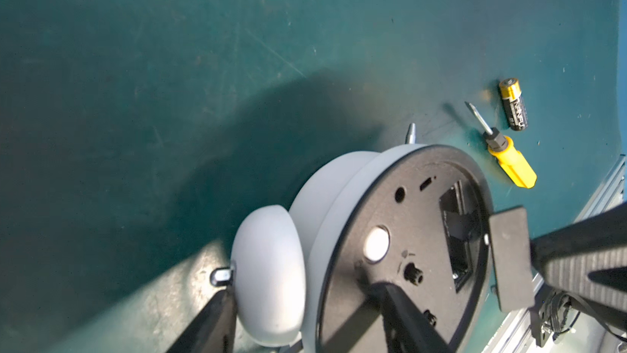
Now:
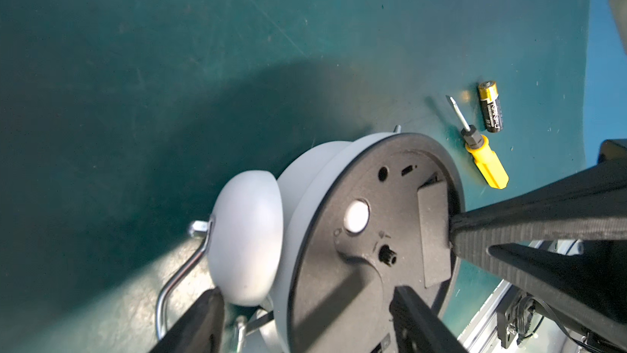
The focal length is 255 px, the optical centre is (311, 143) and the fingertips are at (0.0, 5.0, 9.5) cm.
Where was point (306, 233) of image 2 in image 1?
[327, 272]
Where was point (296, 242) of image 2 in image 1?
[318, 280]
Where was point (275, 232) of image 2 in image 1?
[297, 272]
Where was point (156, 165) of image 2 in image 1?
[179, 215]
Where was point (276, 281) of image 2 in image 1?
[304, 317]
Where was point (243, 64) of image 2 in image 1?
[255, 104]
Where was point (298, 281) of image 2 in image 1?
[324, 314]
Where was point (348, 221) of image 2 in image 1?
[368, 251]
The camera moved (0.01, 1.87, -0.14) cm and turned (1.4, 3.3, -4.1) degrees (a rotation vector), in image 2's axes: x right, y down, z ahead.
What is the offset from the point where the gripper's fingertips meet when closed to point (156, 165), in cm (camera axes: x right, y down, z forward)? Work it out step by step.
Same point in image 1: (179, 215)
Lens distortion: small
Without the rotation = (179, 215) rotated by (-1.4, -3.3, 4.1) degrees = (153, 214)
Disparity in y = 214 − 165 = 49 px
Pixels from centre = 214 − 143 = 71 px
Depth = (focal length × move down − pixels from centre × move ahead) ÷ disparity = (255 × 1.87 − 71 × (-0.14)) ÷ 49 = (476.85 − (-9.94)) ÷ 49 = 486.79 ÷ 49 = 9.9 cm
Right of the camera = (x − centre x) × depth ÷ focal length = (156 − 311) × 9.9 ÷ 255 = -6.0 cm
Down from the camera = (y − centre y) × depth ÷ focal length = (165 − 143) × 9.9 ÷ 255 = 0.9 cm
From the fingertips = (right, down, depth) − fingertips = (-6.0, 0.9, 9.9) − (0.0, 5.0, 9.5) = (-6.0, -4.1, 0.4) cm
If I closed now, would that point be between the fingertips? no
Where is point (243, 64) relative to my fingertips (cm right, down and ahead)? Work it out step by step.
Same point in image 1: (255, 104)
Lens distortion: small
Without the rotation = (255, 104) rotated by (-1.4, -3.3, 4.1) degrees = (242, 105)
Disparity in y = 105 − 64 = 41 px
Pixels from centre = 105 − 143 = -38 px
Depth = (focal length × move down − pixels from centre × move ahead) ÷ disparity = (255 × 1.87 − (-38) × (-0.14)) ÷ 41 = (476.85 − 5.32) ÷ 41 = 471.53 ÷ 41 = 11.5 cm
Right of the camera ≈ -3.1 cm
Down from the camera ≈ -3.4 cm
From the fingertips = (right, down, depth) − fingertips = (-3.1, -3.4, 11.5) − (0.0, 5.0, 9.5) = (-3.1, -8.4, 2.0) cm
If I closed now, would that point be between the fingertips? no
